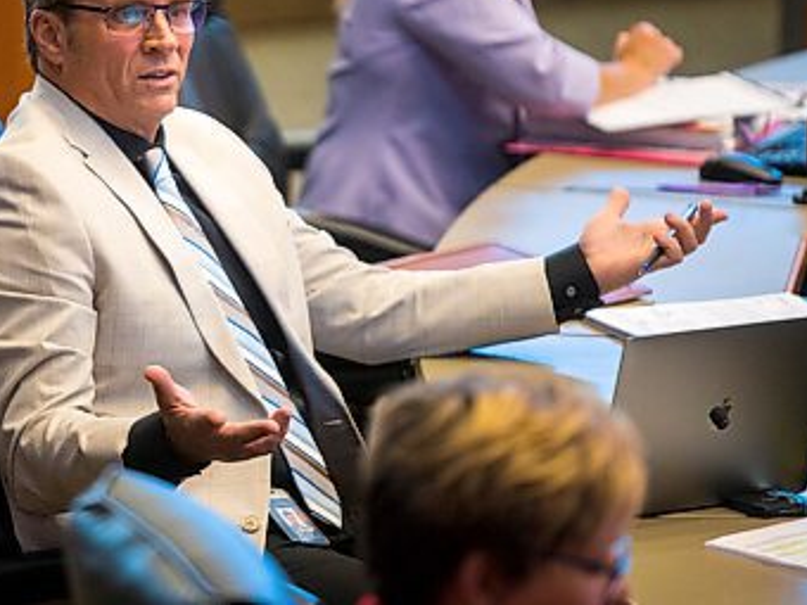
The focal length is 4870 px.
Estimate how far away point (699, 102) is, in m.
8.45
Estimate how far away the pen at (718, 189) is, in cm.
745.7
